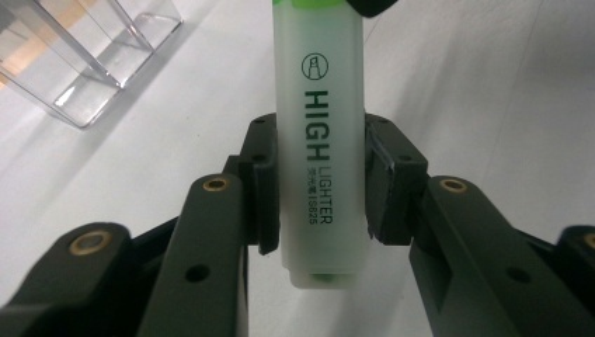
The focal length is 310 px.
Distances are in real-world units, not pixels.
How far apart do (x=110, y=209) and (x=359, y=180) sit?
6.58 inches

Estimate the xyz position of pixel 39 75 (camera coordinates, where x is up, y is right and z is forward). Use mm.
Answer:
(59, -163, 191)

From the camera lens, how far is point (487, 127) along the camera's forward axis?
16.0 centimetres

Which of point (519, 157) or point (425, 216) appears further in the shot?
point (519, 157)

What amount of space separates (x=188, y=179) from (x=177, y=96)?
0.075 metres

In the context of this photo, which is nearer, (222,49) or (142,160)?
(142,160)

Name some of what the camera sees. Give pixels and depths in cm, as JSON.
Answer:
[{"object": "highlighter", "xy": [319, 141], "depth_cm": 8.7}]

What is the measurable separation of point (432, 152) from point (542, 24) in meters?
0.115

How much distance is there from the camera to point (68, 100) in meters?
0.210

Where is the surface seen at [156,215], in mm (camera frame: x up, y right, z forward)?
(-27, -83, 178)

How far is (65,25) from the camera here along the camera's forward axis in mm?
194

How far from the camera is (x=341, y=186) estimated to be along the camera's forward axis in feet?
0.291

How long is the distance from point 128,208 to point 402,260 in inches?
6.24

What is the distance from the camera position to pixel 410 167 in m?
0.077

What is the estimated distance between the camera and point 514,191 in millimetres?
141

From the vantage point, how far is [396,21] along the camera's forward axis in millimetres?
212

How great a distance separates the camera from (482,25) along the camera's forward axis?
0.634 feet

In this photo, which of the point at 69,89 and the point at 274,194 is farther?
the point at 69,89
